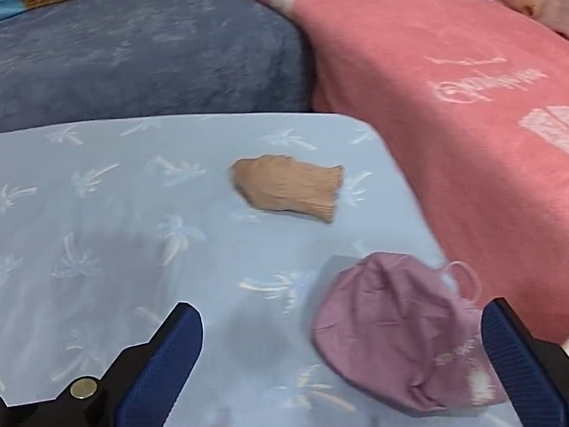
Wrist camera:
> If a card slides sideways across the lens and the small tan sock seen at [274, 183] is still visible after the mauve face mask seen at [392, 328] is hidden, which side did the card come from, left or right?
right
> If the camera had to face away from the mauve face mask seen at [392, 328], which way would it rotate, left or right?
left
